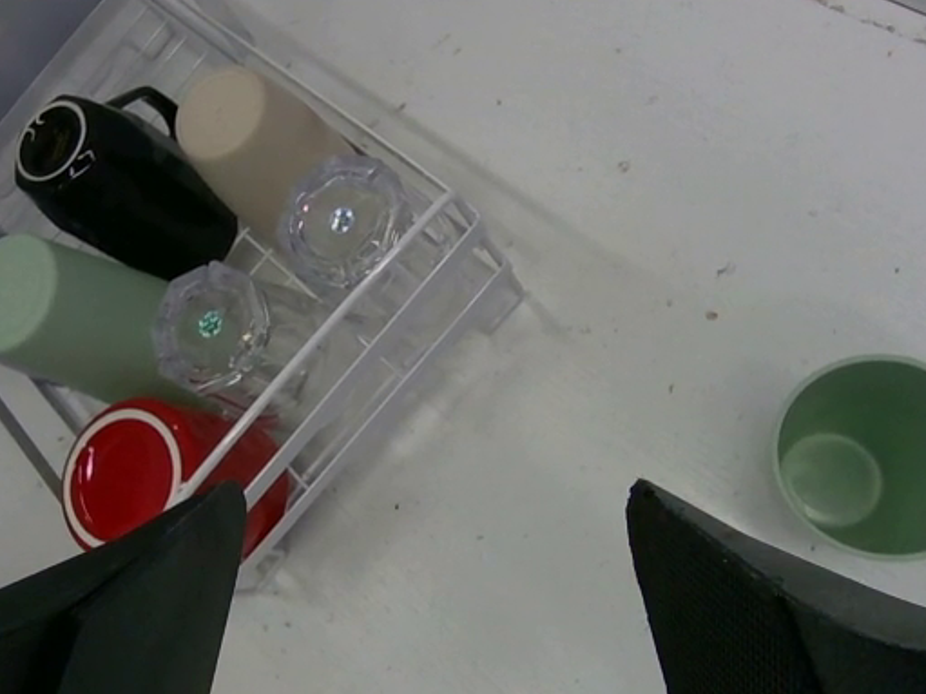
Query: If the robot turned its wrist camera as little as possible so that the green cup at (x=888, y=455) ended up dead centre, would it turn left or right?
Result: right
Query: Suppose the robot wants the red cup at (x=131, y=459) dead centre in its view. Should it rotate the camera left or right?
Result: left
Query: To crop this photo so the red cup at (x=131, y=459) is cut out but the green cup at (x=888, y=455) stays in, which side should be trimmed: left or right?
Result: left
